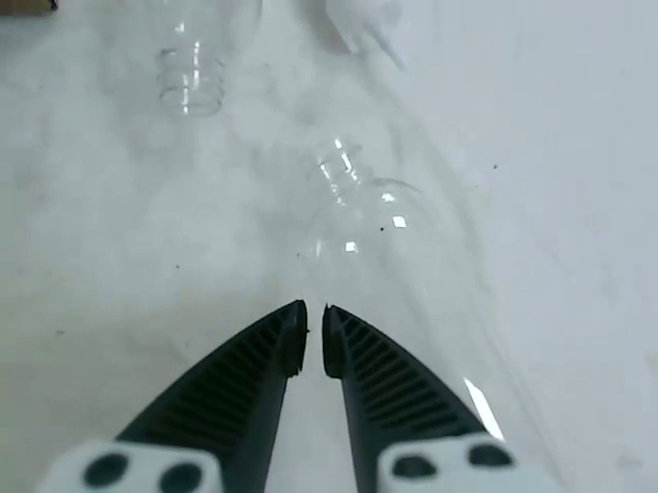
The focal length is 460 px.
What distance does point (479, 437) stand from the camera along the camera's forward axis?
81mm

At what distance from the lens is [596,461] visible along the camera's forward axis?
0.565 ft

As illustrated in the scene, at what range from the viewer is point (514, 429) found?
167 mm

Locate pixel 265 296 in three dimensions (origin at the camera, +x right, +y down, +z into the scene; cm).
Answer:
(-2.5, 1.7, 15.8)

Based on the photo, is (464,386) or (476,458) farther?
(464,386)

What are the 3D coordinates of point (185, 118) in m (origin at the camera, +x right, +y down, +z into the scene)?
(-0.053, -0.045, 0.162)

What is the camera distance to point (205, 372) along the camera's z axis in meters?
0.10

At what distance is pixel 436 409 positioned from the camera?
0.09m

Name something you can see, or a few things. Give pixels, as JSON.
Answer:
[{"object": "uncapped bottle", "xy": [355, 205]}]

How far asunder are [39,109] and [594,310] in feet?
0.70

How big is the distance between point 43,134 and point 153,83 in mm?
39

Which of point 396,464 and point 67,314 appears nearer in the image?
point 396,464

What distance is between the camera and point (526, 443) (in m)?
0.17

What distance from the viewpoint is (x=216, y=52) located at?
16.8 centimetres

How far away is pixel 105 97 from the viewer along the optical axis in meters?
0.16

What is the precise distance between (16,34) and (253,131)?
0.08 meters

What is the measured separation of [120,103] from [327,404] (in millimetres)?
124
